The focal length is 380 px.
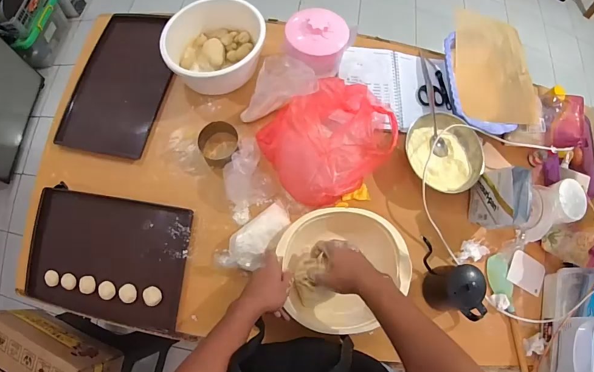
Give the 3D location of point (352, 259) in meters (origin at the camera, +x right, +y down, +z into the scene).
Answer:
(0.088, 0.114, 0.576)

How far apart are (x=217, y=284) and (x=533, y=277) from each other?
2.235ft

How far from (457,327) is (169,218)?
24.49 inches

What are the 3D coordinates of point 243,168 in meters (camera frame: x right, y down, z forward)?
(-0.097, -0.033, 0.676)

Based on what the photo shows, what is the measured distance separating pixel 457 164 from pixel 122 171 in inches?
27.60

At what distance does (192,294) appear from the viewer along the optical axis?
66.5cm

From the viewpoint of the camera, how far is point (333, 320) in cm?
61.7

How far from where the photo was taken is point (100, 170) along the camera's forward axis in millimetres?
734

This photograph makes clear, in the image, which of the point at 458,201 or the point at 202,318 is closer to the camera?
the point at 202,318

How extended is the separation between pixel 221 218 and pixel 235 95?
269mm

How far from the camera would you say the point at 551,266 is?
71.1cm

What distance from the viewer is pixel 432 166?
2.383 feet

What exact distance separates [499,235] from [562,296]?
0.203 metres

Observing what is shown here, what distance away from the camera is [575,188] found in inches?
24.35

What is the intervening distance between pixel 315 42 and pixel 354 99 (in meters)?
0.145

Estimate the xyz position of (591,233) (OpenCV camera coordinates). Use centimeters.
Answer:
(61.3, 8.0, 59.8)

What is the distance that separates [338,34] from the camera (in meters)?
0.673

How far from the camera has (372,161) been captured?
0.693m

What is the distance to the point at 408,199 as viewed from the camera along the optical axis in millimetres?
735

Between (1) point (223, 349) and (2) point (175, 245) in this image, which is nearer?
(1) point (223, 349)
